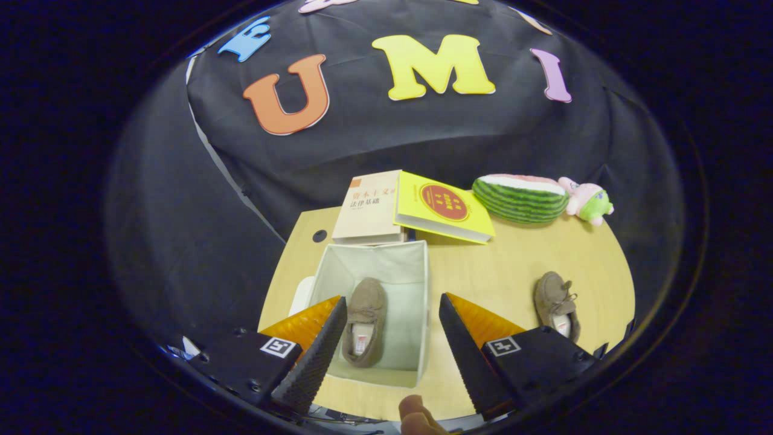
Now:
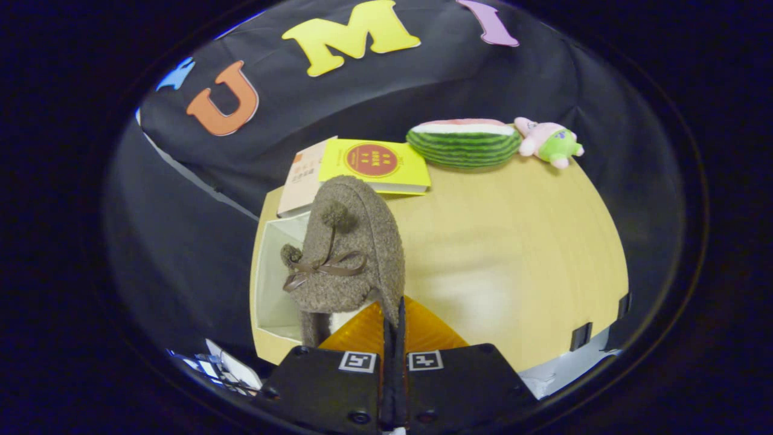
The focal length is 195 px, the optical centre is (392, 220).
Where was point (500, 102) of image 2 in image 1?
[544, 158]
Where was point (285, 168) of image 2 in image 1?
[335, 190]
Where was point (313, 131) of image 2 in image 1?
[372, 158]
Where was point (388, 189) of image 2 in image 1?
[460, 235]
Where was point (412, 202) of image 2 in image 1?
[475, 249]
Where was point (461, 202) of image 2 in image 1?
[518, 254]
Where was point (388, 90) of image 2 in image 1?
[459, 134]
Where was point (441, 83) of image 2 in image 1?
[505, 137]
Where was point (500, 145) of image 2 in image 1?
[557, 204]
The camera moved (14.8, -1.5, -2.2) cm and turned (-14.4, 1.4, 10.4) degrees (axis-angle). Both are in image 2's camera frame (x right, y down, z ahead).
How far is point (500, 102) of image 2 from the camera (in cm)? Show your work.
In image 1: (544, 158)
Lens distortion: too large to triangulate
Depth ≈ 50.8 cm
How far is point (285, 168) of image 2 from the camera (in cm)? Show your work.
In image 1: (335, 190)
Lens distortion: too large to triangulate
Depth ≈ 71.0 cm
